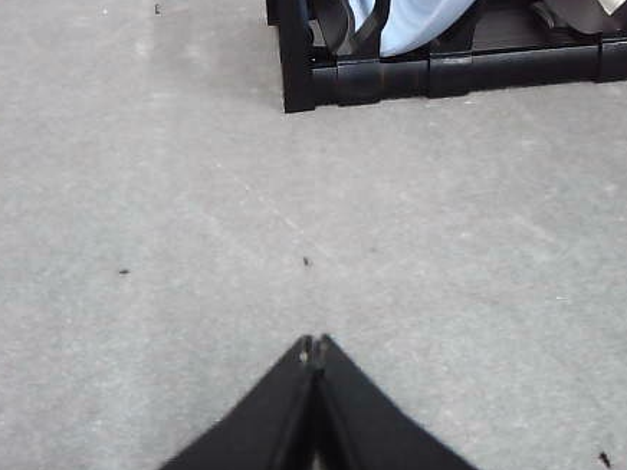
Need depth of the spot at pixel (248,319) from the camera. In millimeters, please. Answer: 243
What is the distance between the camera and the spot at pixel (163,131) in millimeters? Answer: 334
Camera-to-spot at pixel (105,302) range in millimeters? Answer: 250
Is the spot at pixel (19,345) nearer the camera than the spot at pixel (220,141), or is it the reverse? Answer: spot at pixel (19,345)
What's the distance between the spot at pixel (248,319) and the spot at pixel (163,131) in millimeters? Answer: 135
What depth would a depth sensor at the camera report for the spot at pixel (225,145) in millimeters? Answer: 324
